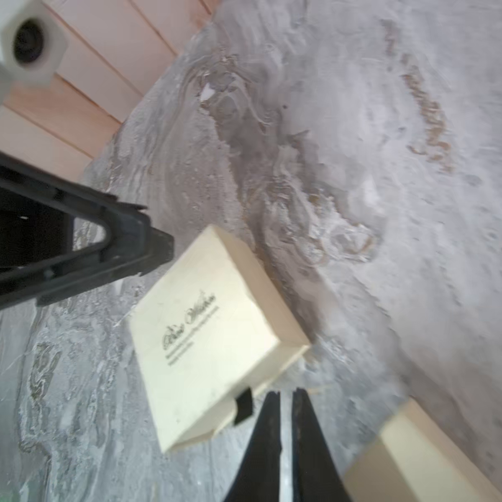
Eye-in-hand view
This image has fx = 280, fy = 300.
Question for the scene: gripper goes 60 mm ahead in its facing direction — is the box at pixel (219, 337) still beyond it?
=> No.
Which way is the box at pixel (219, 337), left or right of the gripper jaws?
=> left
